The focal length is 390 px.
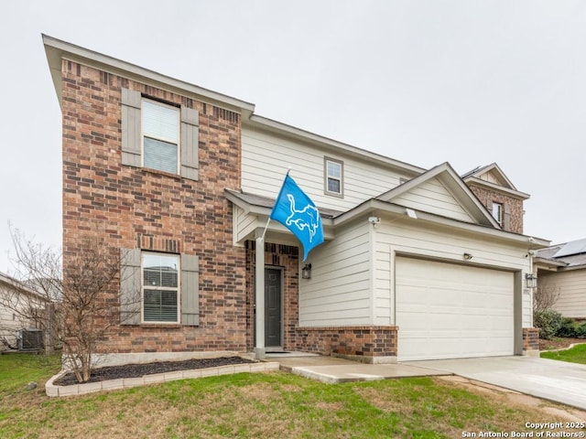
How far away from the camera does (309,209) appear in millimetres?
7473

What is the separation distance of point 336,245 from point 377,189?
3464mm

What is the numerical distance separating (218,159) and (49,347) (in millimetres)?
4865

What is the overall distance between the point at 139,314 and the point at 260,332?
235 cm

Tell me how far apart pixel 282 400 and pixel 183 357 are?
11.9 feet

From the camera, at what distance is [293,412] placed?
4434 mm

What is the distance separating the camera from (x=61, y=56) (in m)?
7.42

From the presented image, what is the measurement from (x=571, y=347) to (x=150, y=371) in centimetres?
1244

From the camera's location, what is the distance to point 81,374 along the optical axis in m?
5.80

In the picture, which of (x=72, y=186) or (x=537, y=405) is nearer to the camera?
(x=537, y=405)

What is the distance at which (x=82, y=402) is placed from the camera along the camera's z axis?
4.91m

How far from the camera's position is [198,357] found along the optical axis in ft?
25.7

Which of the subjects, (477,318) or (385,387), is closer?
(385,387)

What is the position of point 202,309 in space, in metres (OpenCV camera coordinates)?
(-1.88, 1.88, 8.11)

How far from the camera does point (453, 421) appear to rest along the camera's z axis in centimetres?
438

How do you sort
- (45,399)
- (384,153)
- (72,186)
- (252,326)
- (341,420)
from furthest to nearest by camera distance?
(384,153), (252,326), (72,186), (45,399), (341,420)

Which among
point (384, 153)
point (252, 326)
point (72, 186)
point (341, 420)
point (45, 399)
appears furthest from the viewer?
point (384, 153)

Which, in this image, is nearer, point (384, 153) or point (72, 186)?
point (72, 186)

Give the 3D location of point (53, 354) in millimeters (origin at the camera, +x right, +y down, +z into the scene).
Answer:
(-4355, 2456, 7059)

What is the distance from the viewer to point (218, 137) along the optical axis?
8922 millimetres

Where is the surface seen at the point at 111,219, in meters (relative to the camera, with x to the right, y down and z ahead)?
(-3.51, -0.01, 7.50)

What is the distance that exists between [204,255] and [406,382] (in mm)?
4720

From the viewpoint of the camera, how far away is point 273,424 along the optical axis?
13.6 ft
